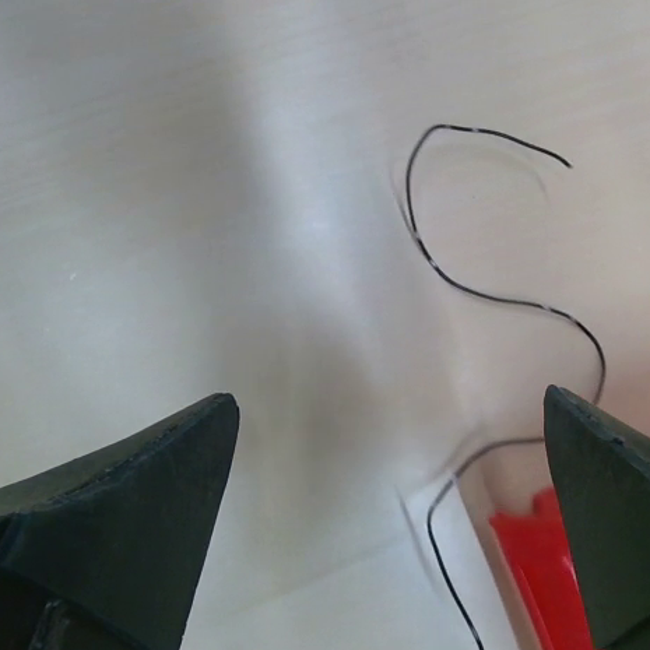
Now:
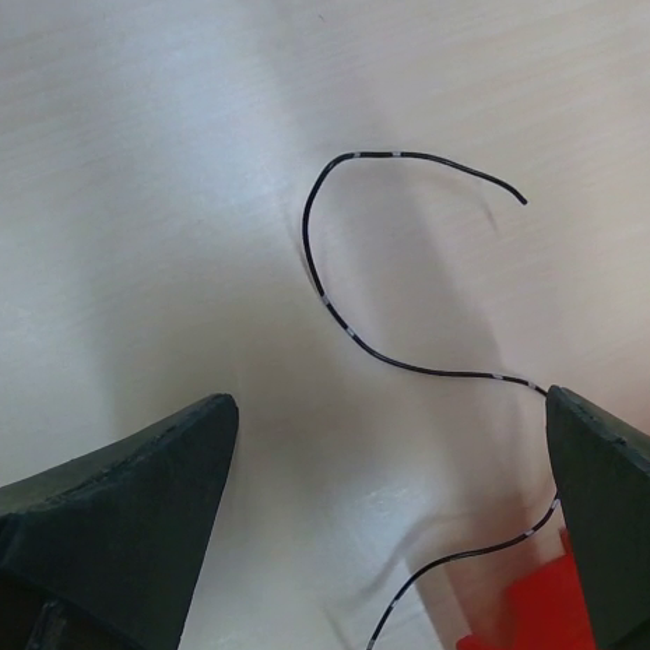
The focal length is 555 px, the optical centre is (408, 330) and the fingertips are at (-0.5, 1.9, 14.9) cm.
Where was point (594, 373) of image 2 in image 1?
[624, 317]
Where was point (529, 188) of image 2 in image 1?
[581, 163]
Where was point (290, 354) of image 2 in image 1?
[386, 277]
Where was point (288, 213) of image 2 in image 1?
[392, 173]
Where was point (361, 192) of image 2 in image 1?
[449, 157]
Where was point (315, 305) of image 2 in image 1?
[408, 240]
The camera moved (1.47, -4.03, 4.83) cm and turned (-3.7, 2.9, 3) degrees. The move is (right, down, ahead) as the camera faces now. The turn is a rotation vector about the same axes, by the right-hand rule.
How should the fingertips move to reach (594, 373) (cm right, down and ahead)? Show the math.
Match in image 1: (624, 317)
Lens distortion: small
Without the rotation = (624, 317) rotated by (3.7, -2.9, -3) degrees = (591, 271)
Disparity in y = 271 - 373 = -102 px
Pixels from centre = 271 - 330 = -59 px
Depth = (focal length * move down - pixels from centre * move ahead) / disparity = (555 * (-4.03) - (-59) * 4.83) / (-102) = (-2236.65 - (-284.97)) / (-102) = -1951.68 / (-102) = 19.1 cm
Right of the camera = (x - centre x) * depth / focal length = (594 - 408) * 19.1 / 555 = 6.4 cm
Down from the camera = (y - centre y) * depth / focal length = (373 - 330) * 19.1 / 555 = 1.5 cm
From the fingertips = (right, down, depth) - fingertips = (6.4, 1.5, 19.1) - (-0.5, 1.9, 14.9) = (6.9, -0.4, 4.2) cm
Would closing now pinch that exact spot? no
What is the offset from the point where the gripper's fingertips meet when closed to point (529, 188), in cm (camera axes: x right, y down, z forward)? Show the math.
Match in image 1: (581, 163)
Lens distortion: small
Without the rotation = (581, 163) rotated by (3.7, -2.9, -3) degrees = (544, 118)
Disparity in y = 118 - 188 = -70 px
Pixels from centre = 118 - 330 = -212 px
Depth = (focal length * move down - pixels from centre * move ahead) / disparity = (555 * (-4.03) - (-212) * 4.83) / (-70) = (-2236.65 - (-1023.96)) / (-70) = -1212.69 / (-70) = 17.3 cm
Right of the camera = (x - centre x) * depth / focal length = (529 - 408) * 17.3 / 555 = 3.8 cm
Down from the camera = (y - centre y) * depth / focal length = (188 - 330) * 17.3 / 555 = -4.4 cm
From the fingertips = (right, down, depth) - fingertips = (3.8, -4.4, 17.3) - (-0.5, 1.9, 14.9) = (4.3, -6.3, 2.4) cm
Would closing now pinch that exact spot? no
